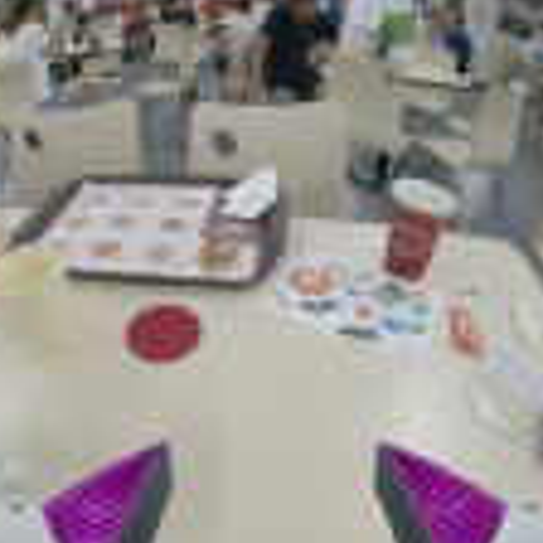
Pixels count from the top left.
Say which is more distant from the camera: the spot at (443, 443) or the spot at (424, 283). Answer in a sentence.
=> Of the spot at (443, 443) and the spot at (424, 283), the one with the larger depth is the spot at (424, 283).
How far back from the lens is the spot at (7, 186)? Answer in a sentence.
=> The camera sees the spot at (7, 186) at a depth of 2.587m.
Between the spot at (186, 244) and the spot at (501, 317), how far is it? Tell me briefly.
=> Straight-line distance, the spot at (501, 317) to the spot at (186, 244): 0.465m.
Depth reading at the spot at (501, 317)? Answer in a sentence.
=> From the look of it, the spot at (501, 317) is 0.533m from the camera.
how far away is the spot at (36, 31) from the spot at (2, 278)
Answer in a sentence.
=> The distance of the spot at (2, 278) from the spot at (36, 31) is about 2.168m.
